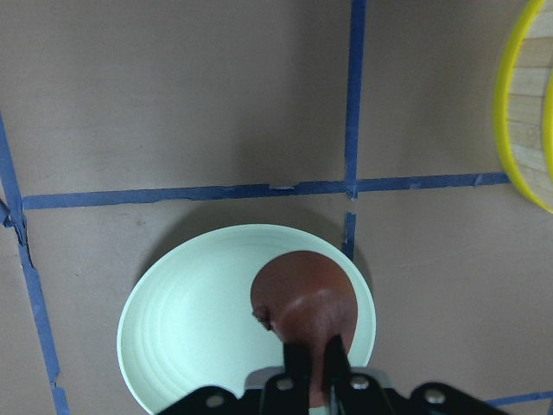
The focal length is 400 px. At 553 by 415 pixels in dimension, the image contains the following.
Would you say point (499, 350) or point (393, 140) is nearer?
point (393, 140)

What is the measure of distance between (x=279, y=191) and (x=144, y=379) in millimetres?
182

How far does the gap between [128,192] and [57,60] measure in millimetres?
93

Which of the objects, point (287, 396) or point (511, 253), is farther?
point (511, 253)

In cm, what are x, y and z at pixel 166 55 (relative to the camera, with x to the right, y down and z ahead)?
(-7.2, -9.9, 25.8)

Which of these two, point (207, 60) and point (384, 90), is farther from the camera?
point (384, 90)

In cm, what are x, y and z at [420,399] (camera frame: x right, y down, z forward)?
(3.7, 5.0, 10.5)

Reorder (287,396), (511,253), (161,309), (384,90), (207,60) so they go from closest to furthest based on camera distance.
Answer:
(287,396)
(207,60)
(384,90)
(161,309)
(511,253)

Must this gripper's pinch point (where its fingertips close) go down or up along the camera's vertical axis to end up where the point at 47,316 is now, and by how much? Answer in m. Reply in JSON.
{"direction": "down", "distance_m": 0.025}

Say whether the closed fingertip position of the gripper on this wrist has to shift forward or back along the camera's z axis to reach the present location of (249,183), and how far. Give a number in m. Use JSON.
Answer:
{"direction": "forward", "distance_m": 0.134}

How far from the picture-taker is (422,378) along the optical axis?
38.2cm

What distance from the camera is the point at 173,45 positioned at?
25.7 cm

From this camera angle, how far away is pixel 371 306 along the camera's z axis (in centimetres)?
31.3

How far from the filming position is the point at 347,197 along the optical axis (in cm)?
31.0

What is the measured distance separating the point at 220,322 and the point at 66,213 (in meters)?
0.14

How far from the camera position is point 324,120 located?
287 mm

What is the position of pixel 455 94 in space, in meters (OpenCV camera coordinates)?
(0.130, -0.084, 0.295)

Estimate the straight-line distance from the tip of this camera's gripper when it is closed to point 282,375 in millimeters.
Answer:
44

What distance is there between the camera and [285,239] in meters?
0.30

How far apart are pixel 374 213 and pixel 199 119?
0.498 feet

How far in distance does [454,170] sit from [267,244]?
0.16m

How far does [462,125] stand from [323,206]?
121mm

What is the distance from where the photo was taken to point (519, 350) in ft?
1.28

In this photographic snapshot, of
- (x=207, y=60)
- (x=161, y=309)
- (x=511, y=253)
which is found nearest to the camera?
(x=207, y=60)

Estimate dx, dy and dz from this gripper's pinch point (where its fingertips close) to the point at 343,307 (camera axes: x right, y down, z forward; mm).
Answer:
(11, -22, -15)

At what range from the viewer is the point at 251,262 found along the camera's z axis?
311 millimetres

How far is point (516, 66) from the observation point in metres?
0.28
